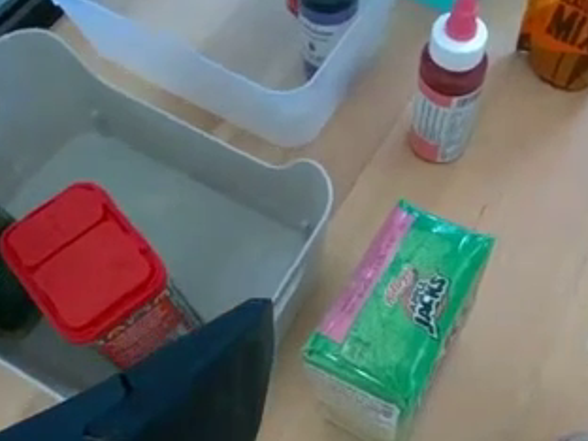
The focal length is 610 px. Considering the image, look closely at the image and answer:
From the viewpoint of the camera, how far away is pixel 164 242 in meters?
0.355

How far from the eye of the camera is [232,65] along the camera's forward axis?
0.411m

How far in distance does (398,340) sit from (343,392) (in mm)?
31

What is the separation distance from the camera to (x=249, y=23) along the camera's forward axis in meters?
0.425

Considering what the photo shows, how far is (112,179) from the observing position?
37.4 cm

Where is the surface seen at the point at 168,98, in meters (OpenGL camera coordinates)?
(-0.078, 0.078, -0.402)

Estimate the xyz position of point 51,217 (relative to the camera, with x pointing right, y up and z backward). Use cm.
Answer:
(-10.0, 0.1, -27.0)

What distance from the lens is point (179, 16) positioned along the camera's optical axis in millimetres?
431

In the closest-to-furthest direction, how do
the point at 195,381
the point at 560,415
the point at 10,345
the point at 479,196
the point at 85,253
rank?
the point at 195,381
the point at 85,253
the point at 560,415
the point at 10,345
the point at 479,196

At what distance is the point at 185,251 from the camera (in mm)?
351

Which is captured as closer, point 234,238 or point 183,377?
point 183,377

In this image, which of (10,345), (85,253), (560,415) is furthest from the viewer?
(10,345)

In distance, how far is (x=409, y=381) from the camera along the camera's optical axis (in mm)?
191

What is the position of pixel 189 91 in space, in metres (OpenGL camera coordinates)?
(-0.061, 0.078, -0.379)

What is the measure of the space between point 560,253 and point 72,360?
0.885 feet

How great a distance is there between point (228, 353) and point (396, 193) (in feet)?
0.935

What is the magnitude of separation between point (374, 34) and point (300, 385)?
0.718 ft

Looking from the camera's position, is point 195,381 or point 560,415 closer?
point 195,381

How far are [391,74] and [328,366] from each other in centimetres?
25.1

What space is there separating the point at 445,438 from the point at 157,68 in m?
0.267

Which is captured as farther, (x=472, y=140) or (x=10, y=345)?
(x=472, y=140)

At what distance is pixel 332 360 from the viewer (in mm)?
199

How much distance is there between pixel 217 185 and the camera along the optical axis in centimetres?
35.6
